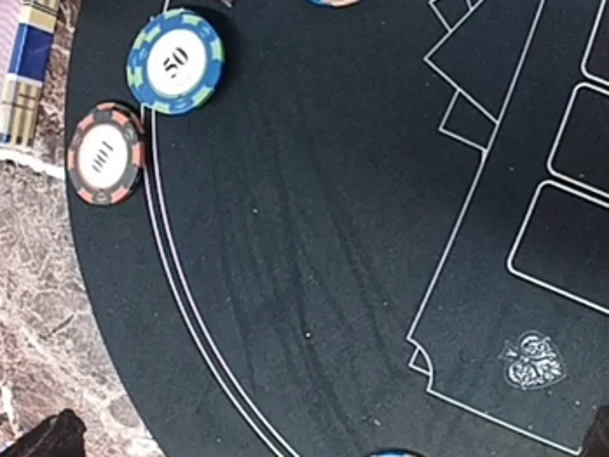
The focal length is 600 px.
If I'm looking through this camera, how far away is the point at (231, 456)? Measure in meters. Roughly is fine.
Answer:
Estimated at 0.23 meters.
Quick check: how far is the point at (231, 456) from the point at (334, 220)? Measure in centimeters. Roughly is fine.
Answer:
10 centimeters
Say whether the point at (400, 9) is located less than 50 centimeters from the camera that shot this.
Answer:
Yes
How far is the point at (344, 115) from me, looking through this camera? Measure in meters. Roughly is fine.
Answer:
About 0.21 meters from the camera.
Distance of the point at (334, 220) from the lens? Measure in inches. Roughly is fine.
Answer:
Somewhere near 8 inches.
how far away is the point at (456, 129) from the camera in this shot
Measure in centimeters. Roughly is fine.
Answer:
Somewhere near 20 centimeters.
